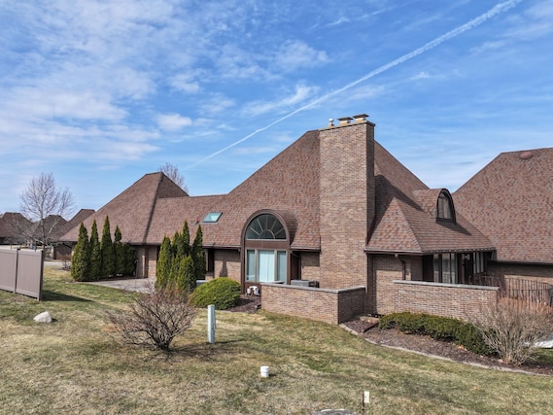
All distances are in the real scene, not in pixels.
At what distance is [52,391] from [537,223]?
73.0 feet

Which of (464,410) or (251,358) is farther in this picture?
(251,358)

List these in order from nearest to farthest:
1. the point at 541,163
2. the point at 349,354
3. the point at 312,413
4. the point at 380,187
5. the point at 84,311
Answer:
1. the point at 312,413
2. the point at 349,354
3. the point at 84,311
4. the point at 380,187
5. the point at 541,163

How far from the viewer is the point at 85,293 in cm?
1928

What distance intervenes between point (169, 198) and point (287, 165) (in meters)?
10.8

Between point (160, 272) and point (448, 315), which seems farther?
point (160, 272)

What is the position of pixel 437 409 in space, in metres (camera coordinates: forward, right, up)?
(7.52, 2.94, -3.68)

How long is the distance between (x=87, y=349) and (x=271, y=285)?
830 centimetres

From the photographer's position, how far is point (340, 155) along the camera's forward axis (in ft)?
58.6

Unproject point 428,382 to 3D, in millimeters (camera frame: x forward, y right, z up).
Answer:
(9127, 3352, -3872)

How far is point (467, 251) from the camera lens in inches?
733

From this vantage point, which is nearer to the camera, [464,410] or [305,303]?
[464,410]

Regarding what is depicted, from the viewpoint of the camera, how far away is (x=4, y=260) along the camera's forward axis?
656 inches

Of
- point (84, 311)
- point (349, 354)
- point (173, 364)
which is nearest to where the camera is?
point (173, 364)

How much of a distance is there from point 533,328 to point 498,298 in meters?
2.19

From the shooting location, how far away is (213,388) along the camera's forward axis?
25.7ft

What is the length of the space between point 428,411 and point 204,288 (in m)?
12.2

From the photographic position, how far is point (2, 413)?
6.34 m

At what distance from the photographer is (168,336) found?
9.95 meters

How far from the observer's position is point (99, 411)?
656 cm

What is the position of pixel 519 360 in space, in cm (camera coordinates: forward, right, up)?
(1123, 657, -413)

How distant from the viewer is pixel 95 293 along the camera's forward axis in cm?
1992

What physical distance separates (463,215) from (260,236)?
39.3 feet
